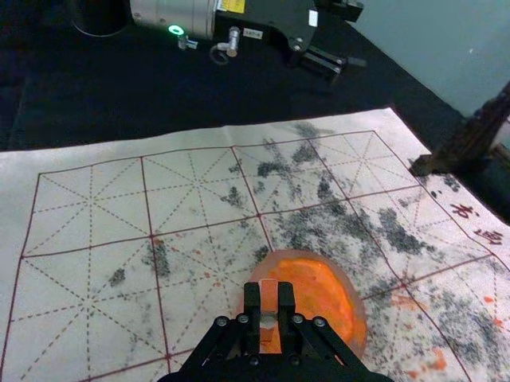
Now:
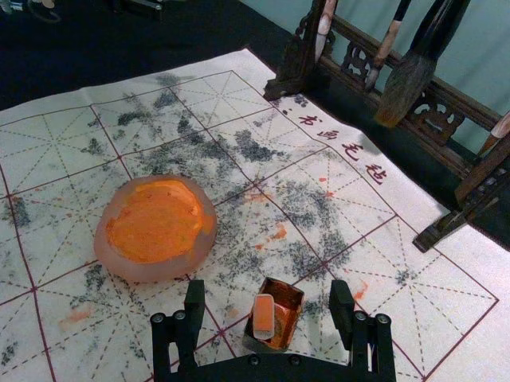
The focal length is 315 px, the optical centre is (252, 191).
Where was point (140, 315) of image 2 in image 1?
out of view
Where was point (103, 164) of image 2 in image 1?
[242, 219]
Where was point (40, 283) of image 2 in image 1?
[174, 351]
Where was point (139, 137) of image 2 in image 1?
[278, 194]
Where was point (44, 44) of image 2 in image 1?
[192, 73]
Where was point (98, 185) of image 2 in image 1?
[236, 243]
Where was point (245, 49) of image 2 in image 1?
[389, 109]
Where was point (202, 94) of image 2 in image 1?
[343, 154]
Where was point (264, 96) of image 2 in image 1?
[410, 170]
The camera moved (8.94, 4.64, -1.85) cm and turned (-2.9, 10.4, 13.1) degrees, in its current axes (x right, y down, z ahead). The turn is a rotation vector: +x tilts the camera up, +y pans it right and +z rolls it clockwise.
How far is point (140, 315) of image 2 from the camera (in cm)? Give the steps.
Same point in image 1: out of view, so can't triangulate
Depth ~ 21.9 cm
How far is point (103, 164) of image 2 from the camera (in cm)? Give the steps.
Same point in image 1: (242, 219)
Lens distortion: small
With the camera's turn undone = (242, 219) rotated by (2.9, -10.4, -13.1) degrees = (189, 212)
Disparity in x = 189 - 103 = 86 px
Pixels from centre = 189 - 252 = -63 px
Depth = (focal length * move right - pixels from centre * move ahead) / disparity = (315 * 8.94 - (-63) * (-1.85)) / 86 = (2816.1 - 116.55) / 86 = 2699.55 / 86 = 31.4 cm
